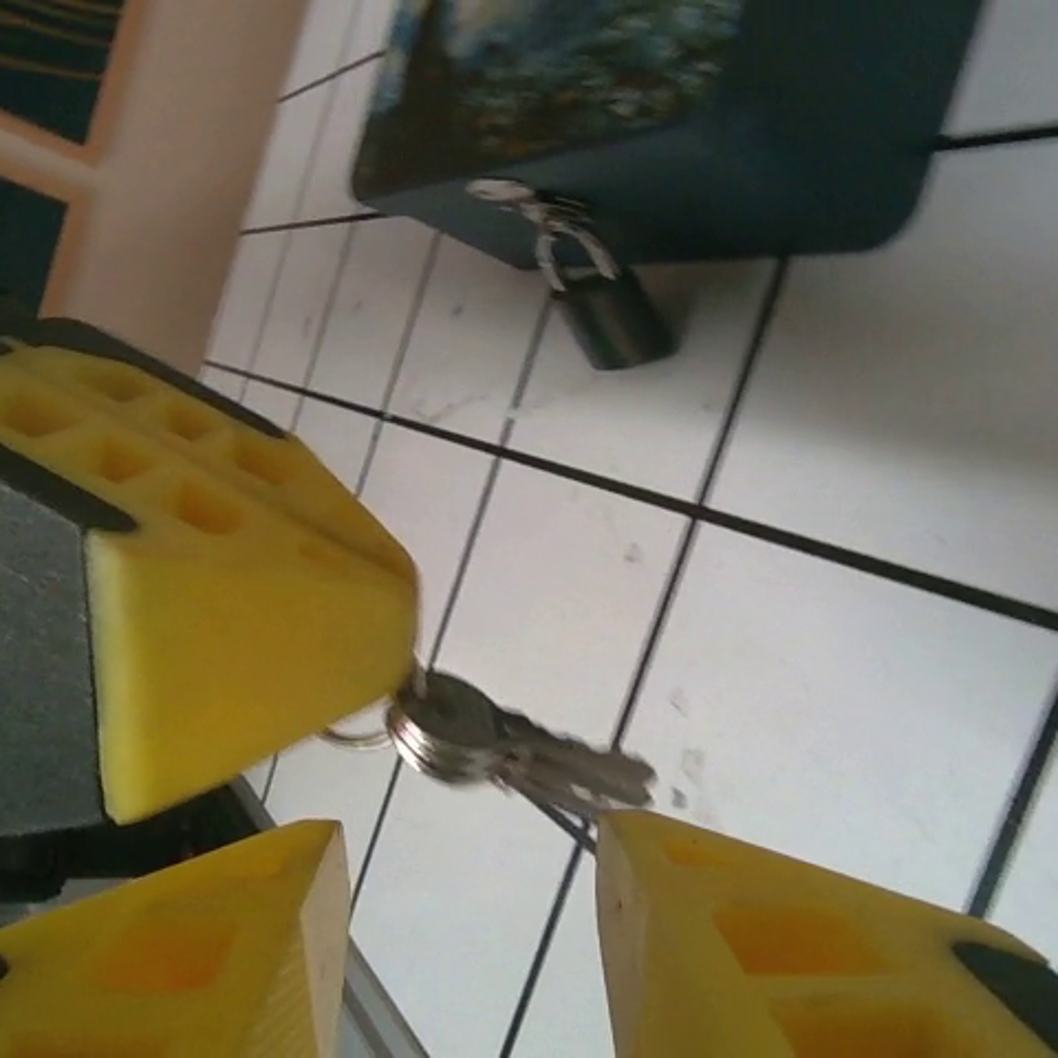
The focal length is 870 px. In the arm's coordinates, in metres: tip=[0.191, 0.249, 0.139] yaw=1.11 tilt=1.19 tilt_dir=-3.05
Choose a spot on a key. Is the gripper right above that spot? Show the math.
Key: at (521, 750)
Spot straight below the gripper: (1017, 889)
Offset right in the image ≈ -0.007 m
Offset up in the image ≈ 0.014 m
Image right, in the arm's axes = (cos(yaw), sin(yaw)) = (cos(1.11), sin(1.11)) = (0.445, 0.896)
Image up, in the arm's axes = (-sin(yaw), cos(yaw)) = (-0.896, 0.445)
Move = offset right * image right + offset up * image up = -0.007 * (0.445, 0.896) + 0.014 * (-0.896, 0.445) = (-0.016, 0.000) m
Goal = tip + move = (0.191, 0.249) + (-0.016, 0.000) = (0.175, 0.249) m
Distance to move = sqrt((-0.016)^2 + 0.000^2) = 0.016 m
Lined up (within 0.02 m)? 0.016 < 0.02, so yes
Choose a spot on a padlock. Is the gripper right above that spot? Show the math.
Padlock: at (605, 314)
Spot straight below the gripper: (1017, 889)
Offset right in the image ≈ -0.056 m
Offset up in the image ≈ 0.161 m
Image right, in the arm's axes = (cos(yaw), sin(yaw)) = (cos(1.11), sin(1.11)) = (0.445, 0.896)
Image up, in the arm's axes = (-sin(yaw), cos(yaw)) = (-0.896, 0.445)
Move = offset right * image right + offset up * image up = -0.056 * (0.445, 0.896) + 0.161 * (-0.896, 0.445) = (-0.169, 0.021) m
Goal = tip + move = (0.191, 0.249) + (-0.169, 0.021) = (0.022, 0.270) m
Distance to move = sqrt((-0.169)^2 + 0.021^2) = 0.170 m
Lined up (within 0.02 m)? 0.170 >= 0.02, so no
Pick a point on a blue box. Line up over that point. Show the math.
Blue box: at (715, 133)
Spot straight below the gripper: (1017, 889)
Offset right in the image ≈ 0.013 m (measured in the arm's xy plane; from this camera angle, the point appears left of the landing spot)
Offset up in the image ≈ 0.138 m
Image right, in the arm's axes = (cos(yaw), sin(yaw)) = (cos(1.11), sin(1.11)) = (0.445, 0.896)
Image up, in the arm's axes = (-sin(yaw), cos(yaw)) = (-0.896, 0.445)
Move = offset right * image right + offset up * image up = 0.013 * (0.445, 0.896) + 0.138 * (-0.896, 0.445) = (-0.118, 0.073) m
Goal = tip + move = (0.191, 0.249) + (-0.118, 0.073) = (0.073, 0.322) m
Distance to move = sqrt((-0.118)^2 + 0.073^2) = 0.139 m
Lined up already (within 0.02 m)? 0.139 >= 0.02, so no
